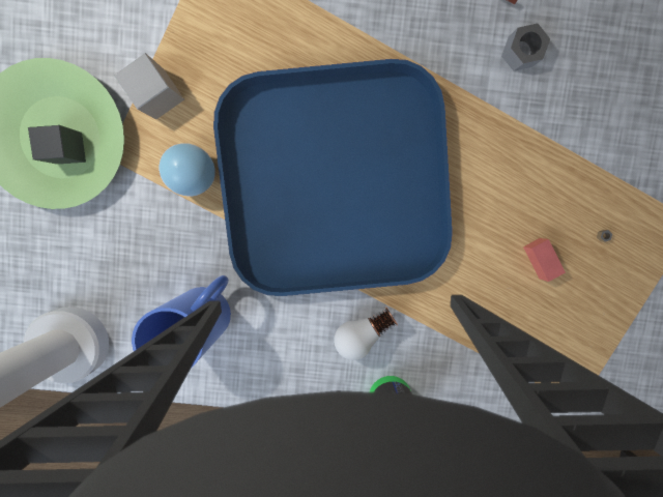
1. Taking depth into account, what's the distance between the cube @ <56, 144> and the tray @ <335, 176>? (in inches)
11.8 inches
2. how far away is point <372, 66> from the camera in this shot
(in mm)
373 millimeters
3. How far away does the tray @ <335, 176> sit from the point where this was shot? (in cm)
40.1 centimeters
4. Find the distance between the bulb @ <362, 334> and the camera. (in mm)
384 millimeters
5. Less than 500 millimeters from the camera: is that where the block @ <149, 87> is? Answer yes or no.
Yes
